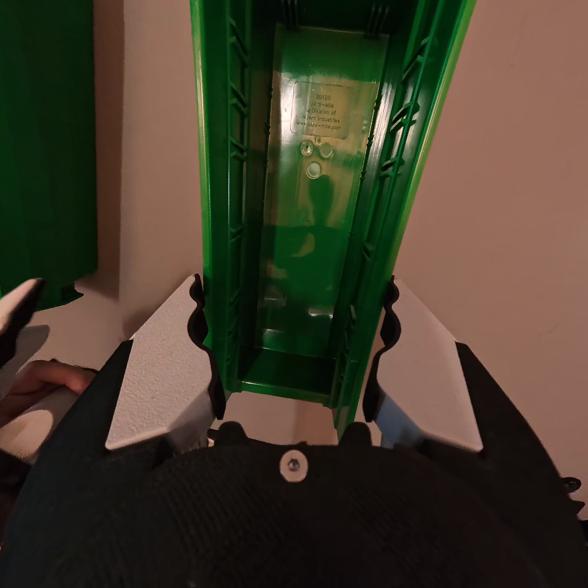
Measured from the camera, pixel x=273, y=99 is 17 cm away.
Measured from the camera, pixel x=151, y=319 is 9 cm away.
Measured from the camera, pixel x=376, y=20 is 14 cm away.
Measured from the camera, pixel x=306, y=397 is 20 cm away.
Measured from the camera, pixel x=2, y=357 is 14 cm away.
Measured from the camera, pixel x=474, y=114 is 20 cm away.
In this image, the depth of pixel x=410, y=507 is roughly 4 cm.
